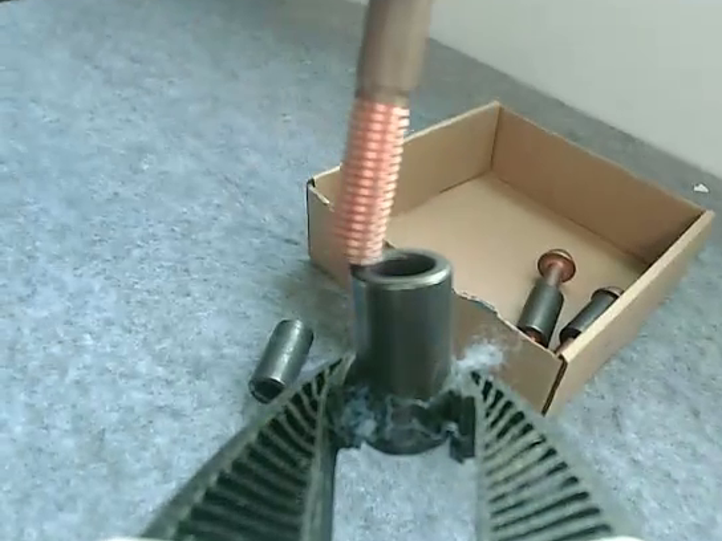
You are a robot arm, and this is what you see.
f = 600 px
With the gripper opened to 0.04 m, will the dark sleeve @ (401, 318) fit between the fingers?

yes

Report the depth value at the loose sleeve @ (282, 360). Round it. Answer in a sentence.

The loose sleeve @ (282, 360) has a depth from the camera of 0.25 m.

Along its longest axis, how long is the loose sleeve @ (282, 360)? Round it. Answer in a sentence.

The estimated length of the loose sleeve @ (282, 360) is 0.04 m.

